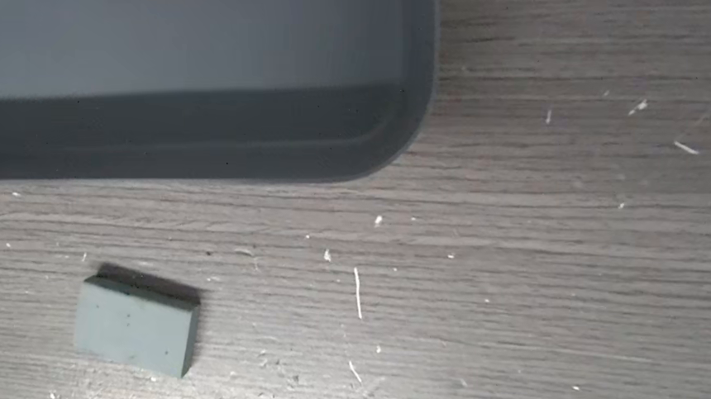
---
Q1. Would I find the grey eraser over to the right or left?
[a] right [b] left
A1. b

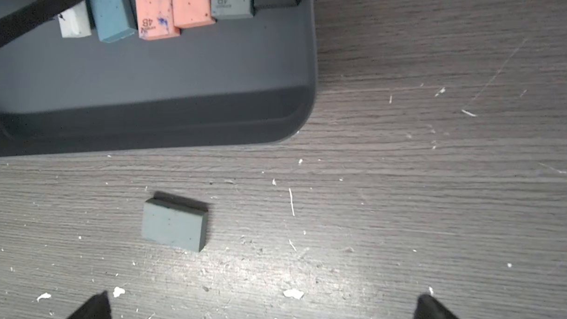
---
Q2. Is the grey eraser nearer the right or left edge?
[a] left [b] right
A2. a

